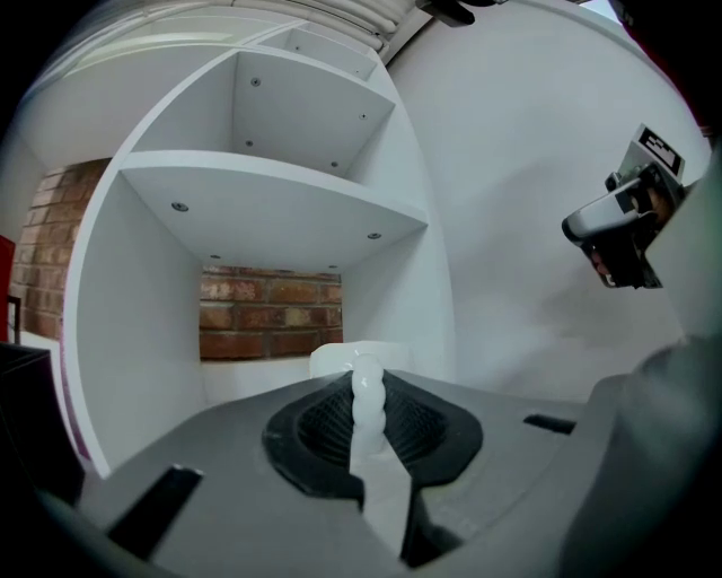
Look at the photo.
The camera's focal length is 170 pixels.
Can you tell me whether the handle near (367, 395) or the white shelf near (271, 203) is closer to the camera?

The handle

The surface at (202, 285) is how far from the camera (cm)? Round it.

About 27 cm

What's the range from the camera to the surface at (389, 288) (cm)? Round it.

About 21 cm

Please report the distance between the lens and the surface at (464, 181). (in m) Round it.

About 0.46 m

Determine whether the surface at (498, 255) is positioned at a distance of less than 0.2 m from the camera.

No

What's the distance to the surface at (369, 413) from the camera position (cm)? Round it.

About 9 cm

